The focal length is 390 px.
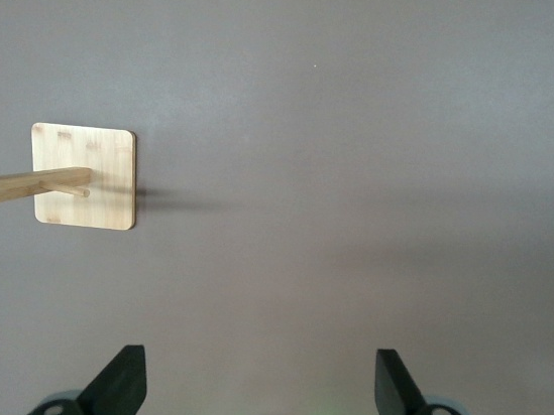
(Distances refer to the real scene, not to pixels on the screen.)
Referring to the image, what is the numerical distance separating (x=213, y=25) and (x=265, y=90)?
12.1cm

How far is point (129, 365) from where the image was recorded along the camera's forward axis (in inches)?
5.28

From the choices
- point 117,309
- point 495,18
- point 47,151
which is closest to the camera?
point 495,18

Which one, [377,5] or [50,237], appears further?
[50,237]

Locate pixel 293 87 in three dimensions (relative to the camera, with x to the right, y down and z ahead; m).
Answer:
(0.025, -0.183, 0.603)

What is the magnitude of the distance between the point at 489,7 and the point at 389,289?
17.93 inches

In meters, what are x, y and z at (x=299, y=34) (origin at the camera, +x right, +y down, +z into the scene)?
(0.033, -0.258, 0.590)

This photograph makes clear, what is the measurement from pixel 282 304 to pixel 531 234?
0.426m

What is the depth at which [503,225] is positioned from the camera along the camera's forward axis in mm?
622

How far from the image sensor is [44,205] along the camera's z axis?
2.091ft

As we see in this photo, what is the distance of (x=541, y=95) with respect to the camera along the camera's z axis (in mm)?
589

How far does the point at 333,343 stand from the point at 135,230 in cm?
38.7

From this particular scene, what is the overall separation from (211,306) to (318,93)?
15.42 inches

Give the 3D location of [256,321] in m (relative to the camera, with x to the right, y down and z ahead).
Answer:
(-0.034, 0.197, 0.666)

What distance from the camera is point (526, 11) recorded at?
572 millimetres

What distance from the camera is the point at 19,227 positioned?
0.656 metres

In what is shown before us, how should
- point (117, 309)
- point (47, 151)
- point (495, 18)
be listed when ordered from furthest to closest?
point (117, 309)
point (47, 151)
point (495, 18)

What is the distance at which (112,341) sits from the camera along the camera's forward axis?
68.4 cm

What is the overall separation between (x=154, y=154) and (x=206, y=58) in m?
0.168

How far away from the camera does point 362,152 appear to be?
61.3cm

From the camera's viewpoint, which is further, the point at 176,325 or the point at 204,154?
the point at 176,325

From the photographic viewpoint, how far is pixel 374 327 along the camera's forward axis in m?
0.659
